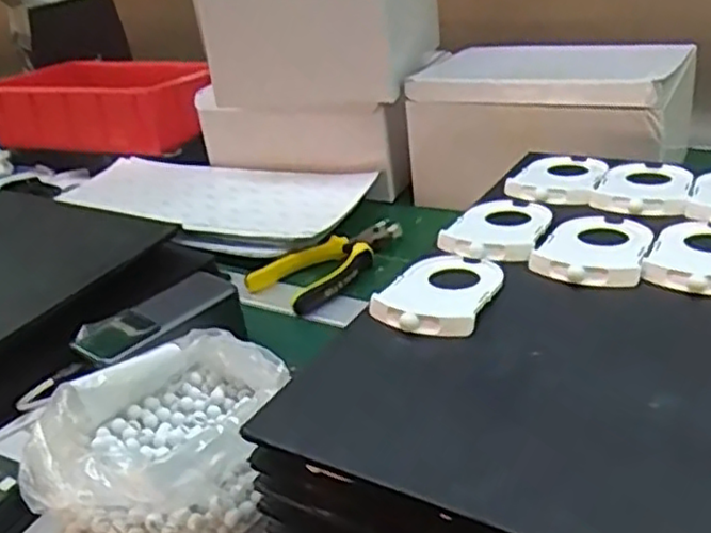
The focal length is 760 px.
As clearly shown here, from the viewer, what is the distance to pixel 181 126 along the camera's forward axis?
0.964 metres

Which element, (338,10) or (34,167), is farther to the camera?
(34,167)

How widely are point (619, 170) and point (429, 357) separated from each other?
246 millimetres

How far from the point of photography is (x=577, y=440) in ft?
1.024

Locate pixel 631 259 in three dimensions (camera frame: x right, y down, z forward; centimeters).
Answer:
(15.1, -0.4, 42.1)

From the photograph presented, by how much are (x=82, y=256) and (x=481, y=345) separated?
44.6 centimetres

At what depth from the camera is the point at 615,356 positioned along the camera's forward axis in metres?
0.360

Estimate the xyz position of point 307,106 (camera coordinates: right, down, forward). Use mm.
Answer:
(-50, -169, 795)

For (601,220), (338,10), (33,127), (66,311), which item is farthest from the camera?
(33,127)

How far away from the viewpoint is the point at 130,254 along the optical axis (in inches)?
25.33

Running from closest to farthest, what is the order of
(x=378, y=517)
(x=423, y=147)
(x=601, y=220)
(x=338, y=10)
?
(x=378, y=517) → (x=601, y=220) → (x=338, y=10) → (x=423, y=147)

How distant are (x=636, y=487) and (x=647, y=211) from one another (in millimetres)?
233

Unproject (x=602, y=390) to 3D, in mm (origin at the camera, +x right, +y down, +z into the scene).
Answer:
(108, 54, 337)

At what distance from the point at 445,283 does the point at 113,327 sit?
26.1 centimetres

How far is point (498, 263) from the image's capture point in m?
0.444

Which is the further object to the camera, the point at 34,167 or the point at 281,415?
the point at 34,167

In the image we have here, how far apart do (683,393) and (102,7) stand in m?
1.162

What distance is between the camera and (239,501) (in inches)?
16.38

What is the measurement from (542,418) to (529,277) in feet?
0.393

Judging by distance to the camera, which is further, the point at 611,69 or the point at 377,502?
the point at 611,69

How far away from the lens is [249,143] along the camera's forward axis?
0.869 metres

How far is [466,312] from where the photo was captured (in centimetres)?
39.6

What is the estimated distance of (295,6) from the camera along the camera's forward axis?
71.3cm
